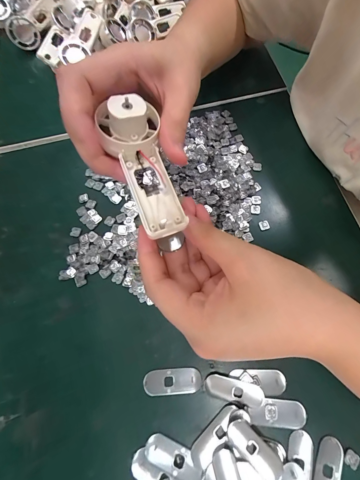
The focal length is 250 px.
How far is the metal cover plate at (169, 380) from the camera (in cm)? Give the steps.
Edges: (143, 384), (202, 379)
Actual size ≈ 5.2 cm
Apparent size = √((202 - 143)² + (384 - 379)²) = 59 px
Depth = focal length · actual size / apparent size = 250 · 5.2 / 59 = 22.0 cm
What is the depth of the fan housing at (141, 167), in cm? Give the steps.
Edges: (117, 95), (168, 238)
Actual size ≈ 9.2 cm
Apparent size = √((168 - 117)² + (238 - 95)²) = 152 px
Depth = focal length · actual size / apparent size = 250 · 9.2 / 152 = 15.1 cm
